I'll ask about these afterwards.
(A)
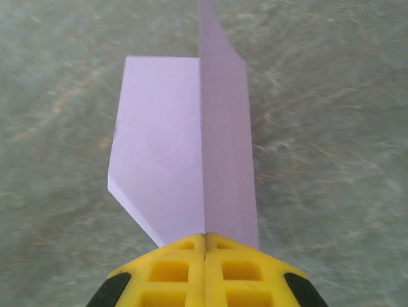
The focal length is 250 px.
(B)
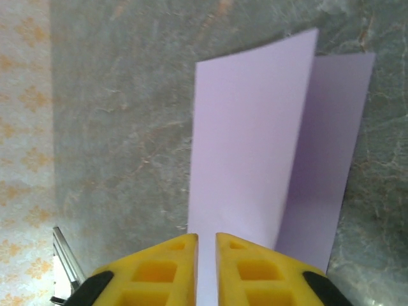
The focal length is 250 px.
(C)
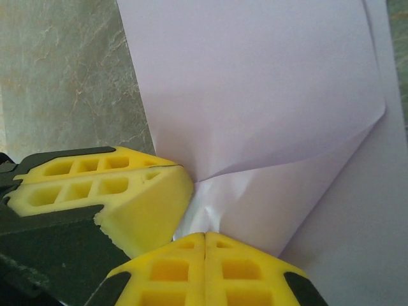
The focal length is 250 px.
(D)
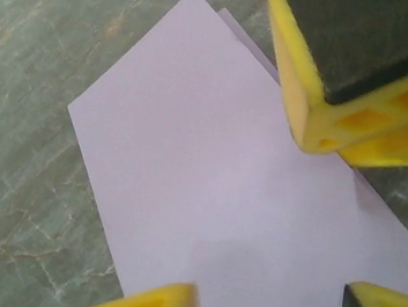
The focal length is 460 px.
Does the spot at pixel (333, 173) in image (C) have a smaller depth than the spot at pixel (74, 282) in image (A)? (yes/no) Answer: Yes
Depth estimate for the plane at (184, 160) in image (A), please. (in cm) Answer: About 16.3 centimetres
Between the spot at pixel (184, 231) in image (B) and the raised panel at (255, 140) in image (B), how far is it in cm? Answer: About 9.7 centimetres
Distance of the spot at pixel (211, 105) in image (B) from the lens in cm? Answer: About 15.9 centimetres
